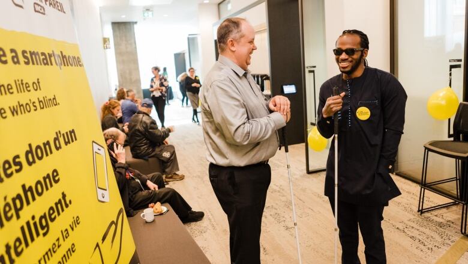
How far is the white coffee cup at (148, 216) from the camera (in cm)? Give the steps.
Opposite edges: (148, 207), (148, 222)
Real size ≈ 12.1 cm
Apparent size = 222 - 207 = 15 px
Focal length ≈ 350 px
Distance = focal length × real size / apparent size = 350 × 12.1 / 15 = 282.3 cm
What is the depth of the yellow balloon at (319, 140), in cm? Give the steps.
Opposite edges: (315, 126), (315, 151)
Real size ≈ 31.4 cm
Apparent size = 151 - 126 = 25 px
Distance = focal length × real size / apparent size = 350 × 31.4 / 25 = 439.6 cm
